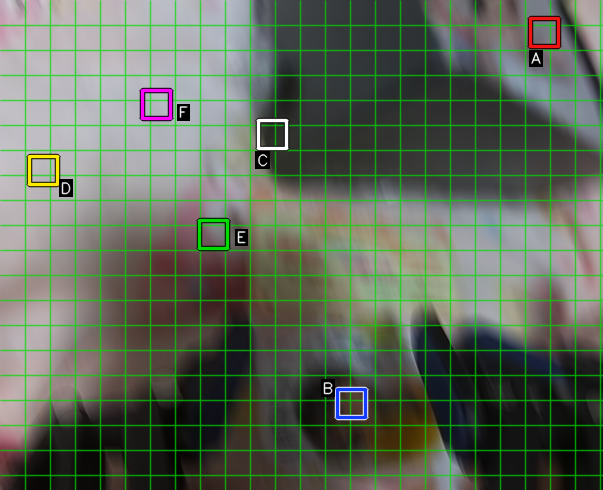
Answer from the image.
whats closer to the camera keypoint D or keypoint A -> keypoint D
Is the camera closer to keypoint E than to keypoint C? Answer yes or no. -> Yes.
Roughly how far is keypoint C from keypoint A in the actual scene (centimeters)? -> 32.1
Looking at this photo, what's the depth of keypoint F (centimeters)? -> 12.5
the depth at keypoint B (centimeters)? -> 13.2
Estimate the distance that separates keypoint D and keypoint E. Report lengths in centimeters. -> 6.8
